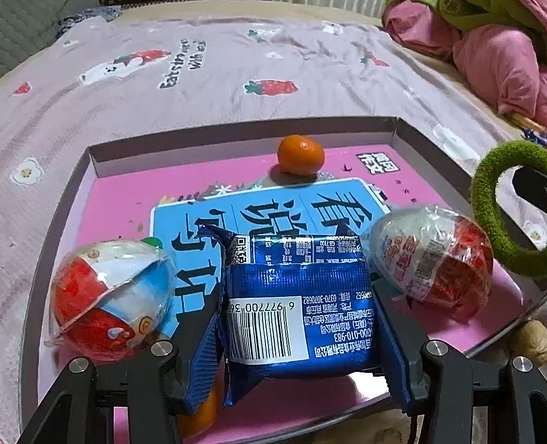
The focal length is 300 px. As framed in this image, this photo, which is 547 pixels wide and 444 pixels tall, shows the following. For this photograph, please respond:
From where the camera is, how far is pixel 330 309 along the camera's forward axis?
0.097 m

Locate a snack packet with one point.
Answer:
(298, 302)

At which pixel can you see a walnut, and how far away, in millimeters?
[532,341], 112 millimeters

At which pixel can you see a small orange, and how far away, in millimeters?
(301,155), 220 millimeters

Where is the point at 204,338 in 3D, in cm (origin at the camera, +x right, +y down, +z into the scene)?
(-2.2, 3.6, 8.5)

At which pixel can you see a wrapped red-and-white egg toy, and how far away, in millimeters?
(112, 302), 105 millimeters

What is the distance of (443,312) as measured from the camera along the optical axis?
0.138 metres

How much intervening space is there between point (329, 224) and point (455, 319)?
0.337 feet

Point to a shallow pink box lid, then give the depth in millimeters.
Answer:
(240, 132), 251 millimeters

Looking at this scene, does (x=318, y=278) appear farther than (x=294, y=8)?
No

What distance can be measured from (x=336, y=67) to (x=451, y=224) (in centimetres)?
43.4

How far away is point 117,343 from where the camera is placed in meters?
0.105

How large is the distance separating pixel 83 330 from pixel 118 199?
0.449ft

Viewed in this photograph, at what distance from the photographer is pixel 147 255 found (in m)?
0.127

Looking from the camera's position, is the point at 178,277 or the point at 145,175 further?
the point at 145,175

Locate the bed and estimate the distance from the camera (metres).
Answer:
(221,74), 0.395 metres

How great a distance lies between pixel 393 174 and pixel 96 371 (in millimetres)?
253

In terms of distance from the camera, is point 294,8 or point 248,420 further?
point 294,8

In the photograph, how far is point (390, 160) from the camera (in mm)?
262

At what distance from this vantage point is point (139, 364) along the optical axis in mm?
70

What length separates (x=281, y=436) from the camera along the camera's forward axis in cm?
8.3

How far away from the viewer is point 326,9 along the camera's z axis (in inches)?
45.75

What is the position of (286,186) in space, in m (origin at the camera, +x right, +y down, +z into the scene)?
(0.010, -0.027, 0.228)
